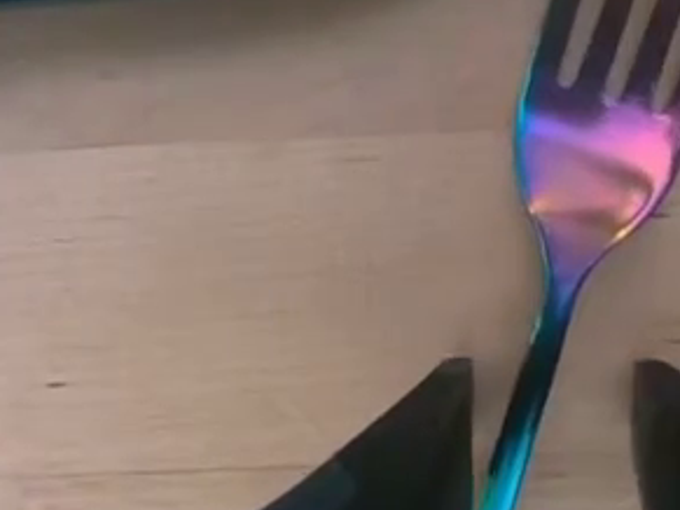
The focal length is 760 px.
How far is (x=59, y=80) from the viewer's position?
0.357 feet

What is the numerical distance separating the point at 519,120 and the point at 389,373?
4.0cm

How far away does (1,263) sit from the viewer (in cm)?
11.5

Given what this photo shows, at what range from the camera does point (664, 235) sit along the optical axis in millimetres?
96

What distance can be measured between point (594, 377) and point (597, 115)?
36mm

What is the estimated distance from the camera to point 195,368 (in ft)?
0.367

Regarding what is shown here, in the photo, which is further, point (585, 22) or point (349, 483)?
point (585, 22)

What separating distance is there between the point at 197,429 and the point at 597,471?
58 millimetres

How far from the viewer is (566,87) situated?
9.5 cm

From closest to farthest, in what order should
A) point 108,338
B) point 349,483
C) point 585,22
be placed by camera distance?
point 349,483
point 585,22
point 108,338

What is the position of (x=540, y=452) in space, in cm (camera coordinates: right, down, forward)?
(2.9, 2.8, 10.4)

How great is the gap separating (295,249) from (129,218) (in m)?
0.023

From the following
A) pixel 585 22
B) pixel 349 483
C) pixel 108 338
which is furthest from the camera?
pixel 108 338

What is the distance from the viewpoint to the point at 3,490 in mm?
121

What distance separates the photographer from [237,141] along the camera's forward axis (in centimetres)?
10.5

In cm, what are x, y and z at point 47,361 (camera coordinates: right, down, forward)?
(-4.0, 1.5, 11.6)

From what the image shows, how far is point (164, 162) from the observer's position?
0.108 m

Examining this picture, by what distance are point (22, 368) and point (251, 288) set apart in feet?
0.116

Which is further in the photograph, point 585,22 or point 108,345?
point 108,345

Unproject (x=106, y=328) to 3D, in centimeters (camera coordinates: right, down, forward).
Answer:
(-3.2, 1.0, 11.3)

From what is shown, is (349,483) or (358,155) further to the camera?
(358,155)

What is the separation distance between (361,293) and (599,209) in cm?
3.5

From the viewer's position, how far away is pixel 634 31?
92 millimetres
